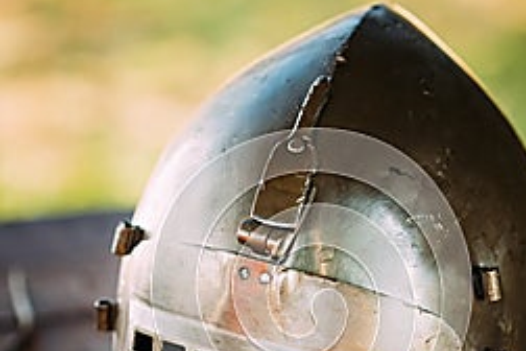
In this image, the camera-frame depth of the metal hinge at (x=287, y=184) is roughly 116.0 cm.
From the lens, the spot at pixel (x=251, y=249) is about 115.4 cm away.
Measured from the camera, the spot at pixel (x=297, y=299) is 114.7 cm away.
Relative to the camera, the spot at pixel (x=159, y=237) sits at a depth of 119.8 cm.
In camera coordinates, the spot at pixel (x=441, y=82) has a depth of 121.8 cm.
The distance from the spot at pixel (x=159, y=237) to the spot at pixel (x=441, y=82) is 15.4 cm.
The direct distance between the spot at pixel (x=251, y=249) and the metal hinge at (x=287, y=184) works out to 3.4 cm.
